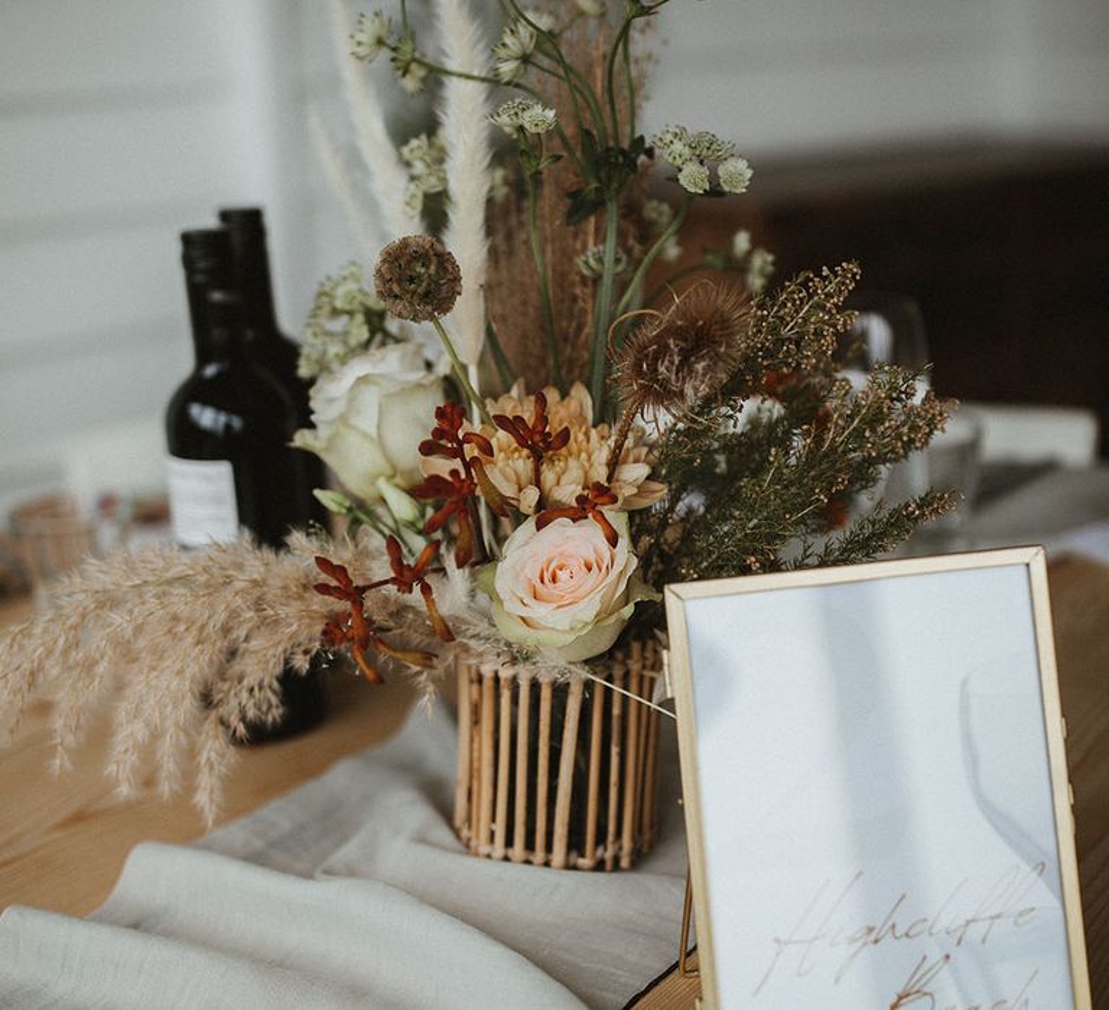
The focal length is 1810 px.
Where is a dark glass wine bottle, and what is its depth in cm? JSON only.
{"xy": [236, 453], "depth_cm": 103.9}
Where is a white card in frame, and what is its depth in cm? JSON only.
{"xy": [878, 785], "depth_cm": 72.4}
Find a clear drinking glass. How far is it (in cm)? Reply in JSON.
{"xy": [61, 537], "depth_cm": 120.3}
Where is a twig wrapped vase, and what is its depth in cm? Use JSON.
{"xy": [559, 763], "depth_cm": 88.1}
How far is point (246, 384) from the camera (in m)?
1.044
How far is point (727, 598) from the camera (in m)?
0.715
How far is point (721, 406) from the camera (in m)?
0.788
